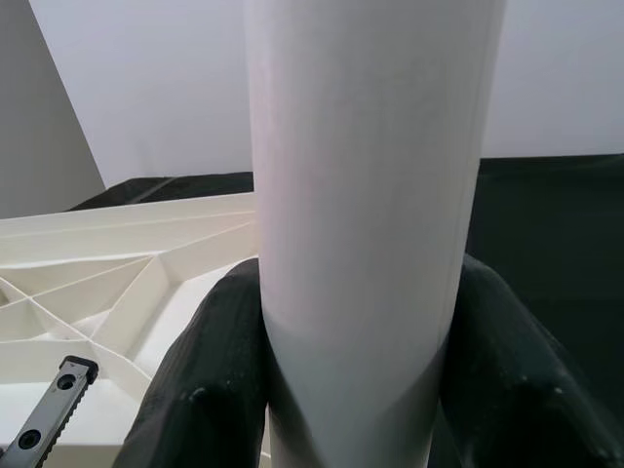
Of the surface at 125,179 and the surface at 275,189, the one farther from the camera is the surface at 125,179.
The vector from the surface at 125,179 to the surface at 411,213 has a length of 83 cm.
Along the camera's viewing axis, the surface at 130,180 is 77 cm out.
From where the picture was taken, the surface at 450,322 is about 7 cm away.
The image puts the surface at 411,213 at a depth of 5 cm.
